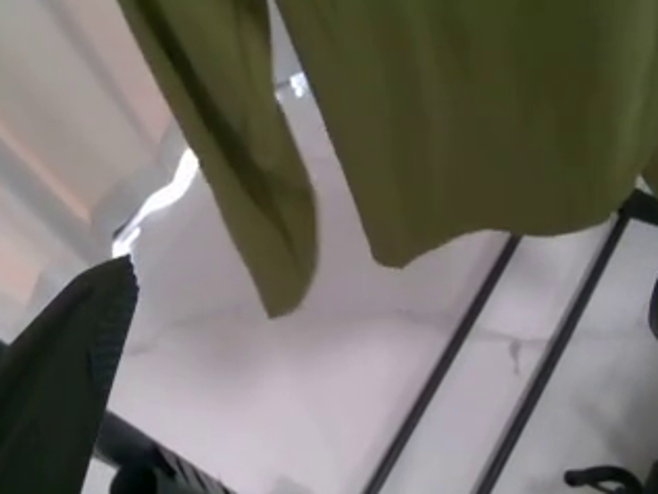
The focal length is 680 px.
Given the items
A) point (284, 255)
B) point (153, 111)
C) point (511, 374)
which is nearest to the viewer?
point (284, 255)

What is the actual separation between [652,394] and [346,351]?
0.476 m

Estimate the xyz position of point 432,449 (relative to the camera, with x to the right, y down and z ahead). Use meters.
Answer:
(0.158, 0.310, 1.018)

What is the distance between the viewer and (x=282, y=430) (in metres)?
1.085

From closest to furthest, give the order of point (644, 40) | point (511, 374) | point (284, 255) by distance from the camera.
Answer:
1. point (644, 40)
2. point (284, 255)
3. point (511, 374)

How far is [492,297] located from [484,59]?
0.708 meters

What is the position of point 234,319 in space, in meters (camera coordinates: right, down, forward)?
(-0.168, 0.132, 1.206)

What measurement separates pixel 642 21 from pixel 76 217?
1.006 metres

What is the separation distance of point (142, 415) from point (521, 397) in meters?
0.631

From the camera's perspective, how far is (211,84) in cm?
44.0

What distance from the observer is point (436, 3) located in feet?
1.414

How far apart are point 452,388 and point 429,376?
0.042 meters

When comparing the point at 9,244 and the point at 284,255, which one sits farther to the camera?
the point at 9,244

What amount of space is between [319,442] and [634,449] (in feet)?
1.540

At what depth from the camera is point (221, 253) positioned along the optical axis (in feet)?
4.220

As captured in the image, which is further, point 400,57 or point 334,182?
point 334,182

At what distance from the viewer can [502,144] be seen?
525mm

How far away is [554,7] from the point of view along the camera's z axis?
42.1cm

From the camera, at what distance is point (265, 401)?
111.6cm

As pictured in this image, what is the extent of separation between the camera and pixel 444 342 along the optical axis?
1.099 meters

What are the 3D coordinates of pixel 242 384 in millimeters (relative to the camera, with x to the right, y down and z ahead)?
(-146, 235, 1141)

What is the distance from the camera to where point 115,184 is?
1.251 metres

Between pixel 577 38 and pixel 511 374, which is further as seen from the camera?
pixel 511 374
